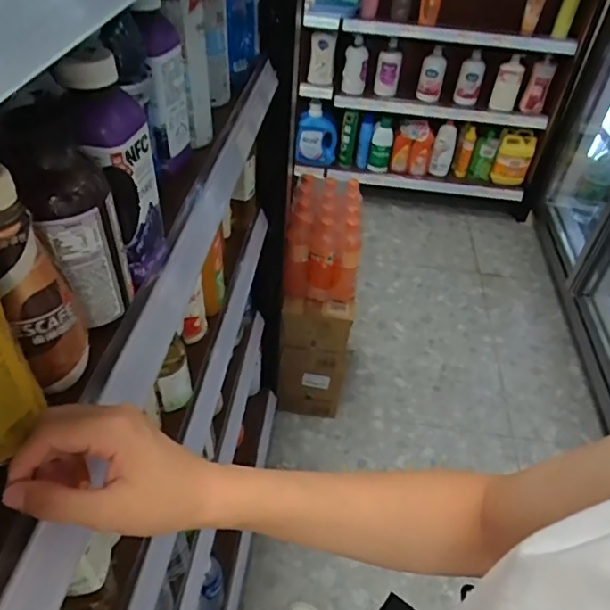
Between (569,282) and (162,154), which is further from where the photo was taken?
(569,282)

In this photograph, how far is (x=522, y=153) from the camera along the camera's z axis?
2.409 meters

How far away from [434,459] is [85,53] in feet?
5.160

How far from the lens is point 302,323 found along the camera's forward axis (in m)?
1.463

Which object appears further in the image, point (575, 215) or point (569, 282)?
point (575, 215)

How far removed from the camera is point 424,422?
173.4 centimetres

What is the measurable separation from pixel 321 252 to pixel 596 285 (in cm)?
134.1

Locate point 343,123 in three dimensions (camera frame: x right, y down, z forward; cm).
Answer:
(18.6, -87.2, 259.5)

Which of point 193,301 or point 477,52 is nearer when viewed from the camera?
point 193,301

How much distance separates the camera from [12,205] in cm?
31.1

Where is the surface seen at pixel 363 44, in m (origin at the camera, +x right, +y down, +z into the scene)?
(0.256, -1.144, 2.370)

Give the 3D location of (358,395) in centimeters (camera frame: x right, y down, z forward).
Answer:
(17.6, 29.6, 176.7)

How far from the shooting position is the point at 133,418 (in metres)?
0.321

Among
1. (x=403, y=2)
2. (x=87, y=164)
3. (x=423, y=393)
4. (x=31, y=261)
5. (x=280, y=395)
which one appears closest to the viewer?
(x=31, y=261)

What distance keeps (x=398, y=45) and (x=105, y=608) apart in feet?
7.540

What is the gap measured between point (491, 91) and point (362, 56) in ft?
1.956

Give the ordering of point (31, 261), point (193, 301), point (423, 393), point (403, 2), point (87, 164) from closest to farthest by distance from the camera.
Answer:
1. point (31, 261)
2. point (87, 164)
3. point (193, 301)
4. point (423, 393)
5. point (403, 2)

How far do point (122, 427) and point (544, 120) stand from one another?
2385 millimetres

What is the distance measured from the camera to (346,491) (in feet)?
1.201

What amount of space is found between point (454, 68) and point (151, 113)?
7.313 feet

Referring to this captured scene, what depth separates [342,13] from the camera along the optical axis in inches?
89.52

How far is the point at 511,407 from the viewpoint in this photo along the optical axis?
1.844 meters

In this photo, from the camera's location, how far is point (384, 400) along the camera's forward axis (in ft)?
5.926
